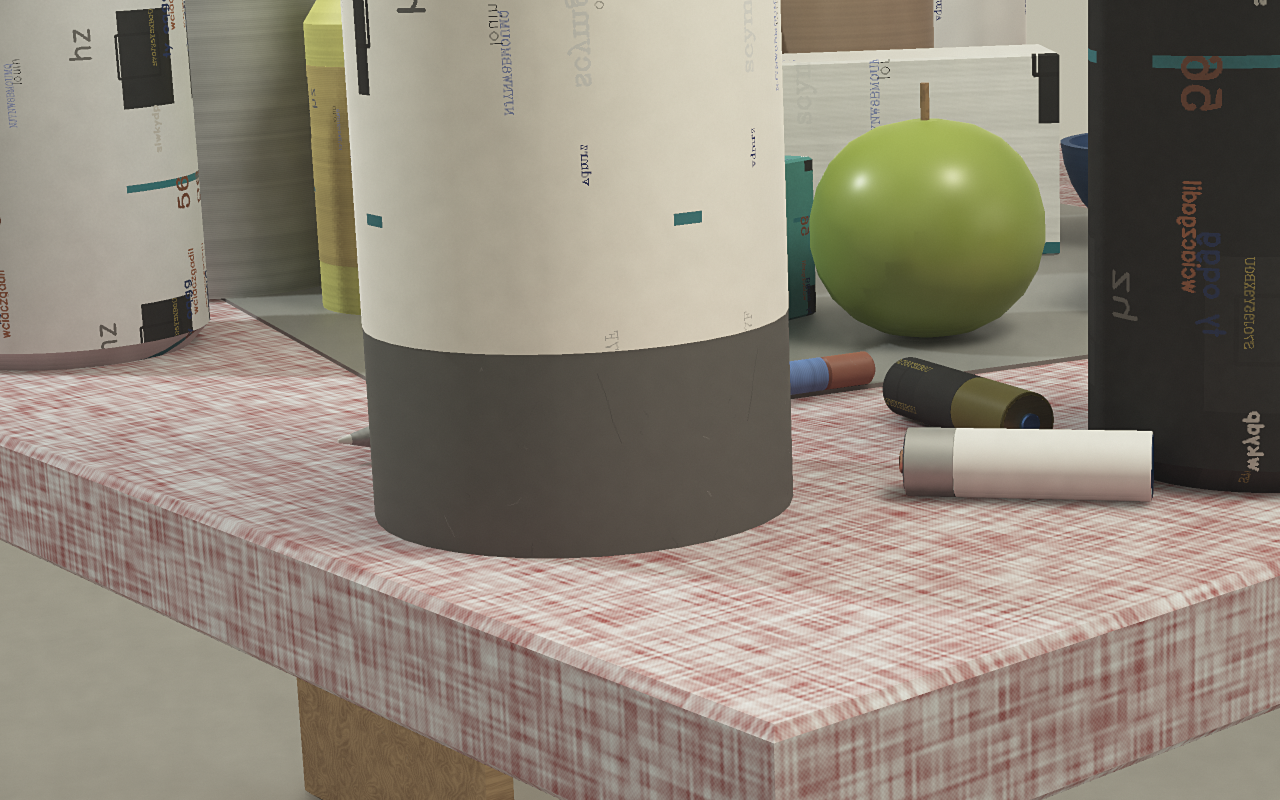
- depth difference (the spot at (874, 140) farther than the battery at pixel (1028, 463)) (cm): 16.2
- viewer distance to the spot at (611, 310) (cm): 43.5
- deeper object, the spot at (1151, 653) vs the spot at (1219, 464): spot at (1219, 464)
- the spot at (721, 224) depth from viewpoint (cm): 44.3
- depth reading for the spot at (436, 366) (cm): 44.6
- depth at the spot at (446, 219) (cm): 43.7
